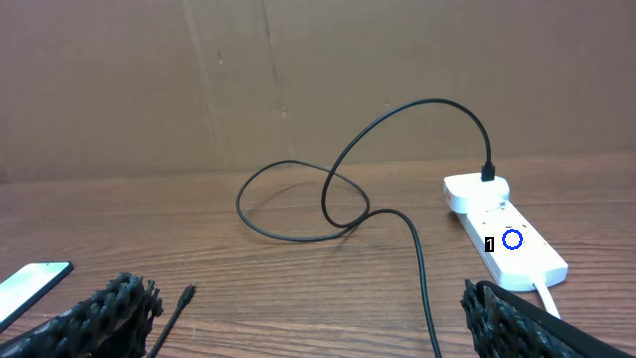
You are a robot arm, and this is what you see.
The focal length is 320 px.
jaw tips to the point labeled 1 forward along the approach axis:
214 mm
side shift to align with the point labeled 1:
209 mm to the right
